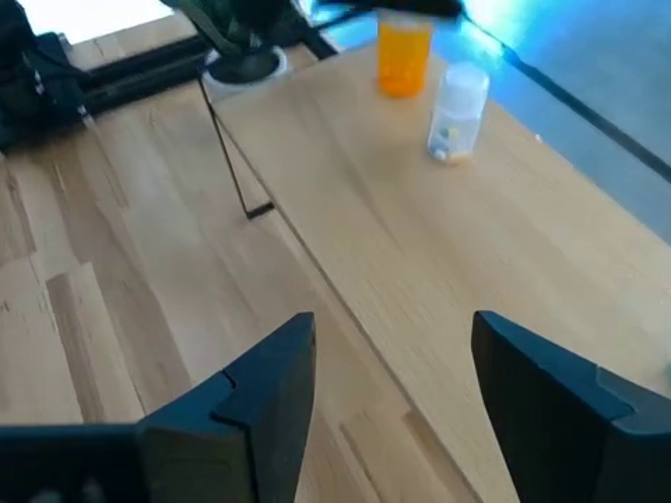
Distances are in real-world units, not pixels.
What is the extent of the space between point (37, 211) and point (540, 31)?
92.71 inches

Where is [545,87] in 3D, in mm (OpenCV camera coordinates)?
(919, -718, 1931)

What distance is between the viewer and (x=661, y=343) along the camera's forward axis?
0.24 meters

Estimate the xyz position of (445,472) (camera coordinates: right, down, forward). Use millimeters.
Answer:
(85, 171, 345)

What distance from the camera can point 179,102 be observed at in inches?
23.72

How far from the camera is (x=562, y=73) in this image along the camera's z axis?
198.1cm

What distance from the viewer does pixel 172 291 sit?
44.5cm

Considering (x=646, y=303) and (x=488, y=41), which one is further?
(x=488, y=41)

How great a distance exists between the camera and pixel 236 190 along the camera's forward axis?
512 mm

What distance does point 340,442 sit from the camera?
36.0 cm

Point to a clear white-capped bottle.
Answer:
[455, 106]

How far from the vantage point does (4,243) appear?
1.593 ft

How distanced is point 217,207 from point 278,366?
17.59 inches

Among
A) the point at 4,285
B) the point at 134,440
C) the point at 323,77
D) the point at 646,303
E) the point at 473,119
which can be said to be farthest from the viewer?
the point at 4,285

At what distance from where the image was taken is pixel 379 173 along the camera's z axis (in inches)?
12.58

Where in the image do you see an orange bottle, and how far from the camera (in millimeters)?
(403,55), 337 millimeters

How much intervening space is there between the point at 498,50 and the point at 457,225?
2.13m

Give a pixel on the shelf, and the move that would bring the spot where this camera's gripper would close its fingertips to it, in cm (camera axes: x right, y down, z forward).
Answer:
(462, 280), offset (6.1, -0.2, 16.2)

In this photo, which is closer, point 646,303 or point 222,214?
point 646,303

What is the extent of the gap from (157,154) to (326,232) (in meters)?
0.34
